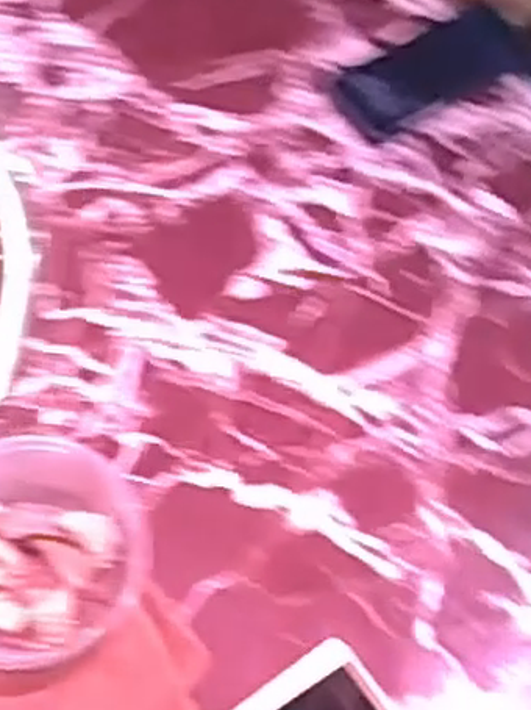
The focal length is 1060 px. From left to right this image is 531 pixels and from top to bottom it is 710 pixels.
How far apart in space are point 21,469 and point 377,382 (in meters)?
0.24

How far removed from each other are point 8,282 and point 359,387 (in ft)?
0.85

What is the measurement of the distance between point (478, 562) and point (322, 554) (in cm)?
9.8

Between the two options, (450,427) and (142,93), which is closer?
(450,427)

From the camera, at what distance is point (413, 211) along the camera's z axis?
2.572 feet

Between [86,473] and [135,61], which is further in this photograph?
[135,61]

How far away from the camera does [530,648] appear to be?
0.64 metres

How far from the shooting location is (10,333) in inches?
29.16

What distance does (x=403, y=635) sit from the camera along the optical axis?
0.64 meters

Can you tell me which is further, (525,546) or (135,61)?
(135,61)

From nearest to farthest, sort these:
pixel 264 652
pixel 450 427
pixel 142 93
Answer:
pixel 264 652 → pixel 450 427 → pixel 142 93

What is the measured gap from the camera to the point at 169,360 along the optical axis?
729 millimetres

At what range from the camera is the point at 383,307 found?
0.75m

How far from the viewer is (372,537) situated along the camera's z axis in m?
0.67

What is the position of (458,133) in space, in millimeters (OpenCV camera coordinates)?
(145, -166, 828)

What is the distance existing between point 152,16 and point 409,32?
0.677 ft

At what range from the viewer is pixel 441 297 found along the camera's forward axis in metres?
0.76

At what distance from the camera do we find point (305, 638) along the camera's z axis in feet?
2.09

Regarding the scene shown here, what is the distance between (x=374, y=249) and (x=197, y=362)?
153 millimetres

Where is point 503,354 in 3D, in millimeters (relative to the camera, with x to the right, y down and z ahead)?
(162, 0, 734)

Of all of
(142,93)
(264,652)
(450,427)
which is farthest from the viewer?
(142,93)

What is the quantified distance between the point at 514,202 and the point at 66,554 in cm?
41.7

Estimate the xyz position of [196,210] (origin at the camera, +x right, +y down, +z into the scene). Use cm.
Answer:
(-5.2, -10.6, 79.3)
